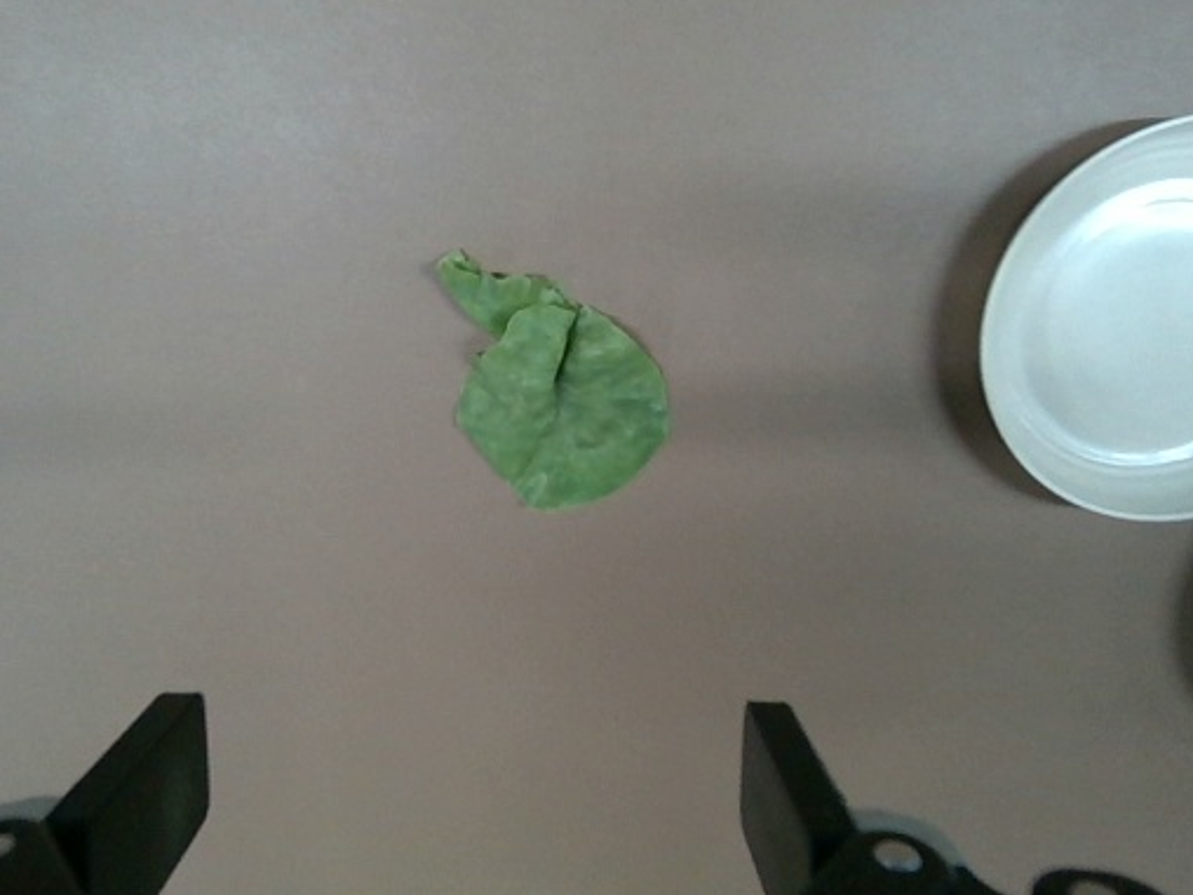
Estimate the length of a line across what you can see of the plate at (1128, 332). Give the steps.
Real size ~ 18.8 cm
Opposite edges: (1129, 137), (1129, 517)
Size in pixels = 517 - 137 = 380 px
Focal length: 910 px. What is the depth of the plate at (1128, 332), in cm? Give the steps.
Distance = focal length * real size / size in pixels = 910 * 18.8 / 380 = 45.0 cm
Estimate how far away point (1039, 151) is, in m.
0.43
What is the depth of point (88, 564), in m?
0.50
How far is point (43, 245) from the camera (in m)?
0.45
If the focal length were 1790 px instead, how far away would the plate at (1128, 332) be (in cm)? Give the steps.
Distance = focal length * real size / size in pixels = 1790 * 18.8 / 380 = 88.6 cm
